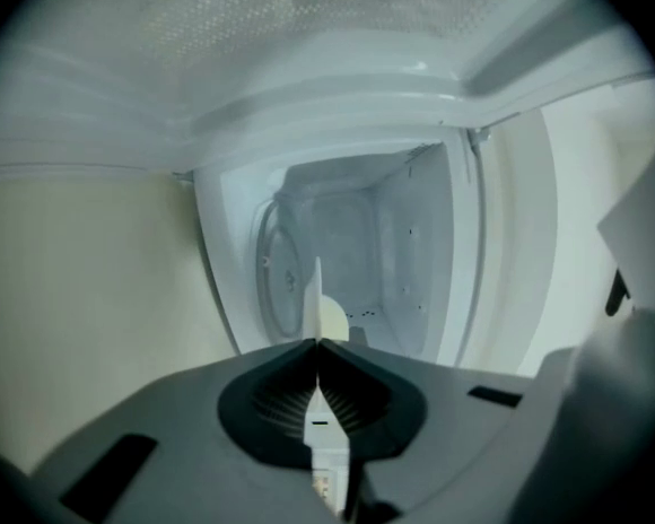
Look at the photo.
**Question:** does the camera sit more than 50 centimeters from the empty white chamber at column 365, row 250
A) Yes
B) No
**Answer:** B

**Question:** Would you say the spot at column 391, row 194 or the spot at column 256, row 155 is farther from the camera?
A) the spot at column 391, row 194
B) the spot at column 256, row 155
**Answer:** A

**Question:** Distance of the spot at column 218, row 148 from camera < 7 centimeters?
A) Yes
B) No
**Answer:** B

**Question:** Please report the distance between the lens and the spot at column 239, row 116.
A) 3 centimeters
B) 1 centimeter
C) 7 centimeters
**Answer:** C

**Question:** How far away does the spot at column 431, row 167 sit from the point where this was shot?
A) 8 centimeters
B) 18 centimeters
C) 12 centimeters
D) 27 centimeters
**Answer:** C

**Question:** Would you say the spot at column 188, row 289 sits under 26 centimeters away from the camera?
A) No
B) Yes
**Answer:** B

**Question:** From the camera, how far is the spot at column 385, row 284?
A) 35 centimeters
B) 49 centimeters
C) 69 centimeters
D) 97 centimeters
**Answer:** A

